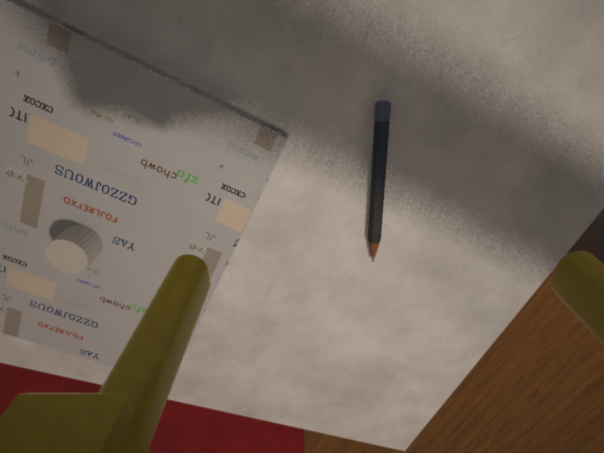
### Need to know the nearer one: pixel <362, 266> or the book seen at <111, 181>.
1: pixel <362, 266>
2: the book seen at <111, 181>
2

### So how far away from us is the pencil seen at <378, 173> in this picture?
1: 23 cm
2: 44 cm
1

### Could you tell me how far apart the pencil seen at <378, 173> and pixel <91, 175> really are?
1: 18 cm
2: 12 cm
1

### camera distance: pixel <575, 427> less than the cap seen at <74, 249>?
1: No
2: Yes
1

